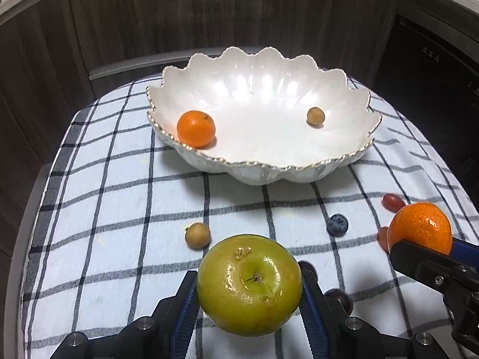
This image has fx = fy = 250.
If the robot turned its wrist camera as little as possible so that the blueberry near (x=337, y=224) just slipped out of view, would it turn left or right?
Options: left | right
left
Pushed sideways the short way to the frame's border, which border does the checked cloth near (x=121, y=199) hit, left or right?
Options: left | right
left
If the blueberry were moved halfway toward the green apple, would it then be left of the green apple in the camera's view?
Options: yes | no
no
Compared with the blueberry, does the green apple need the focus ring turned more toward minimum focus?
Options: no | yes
yes
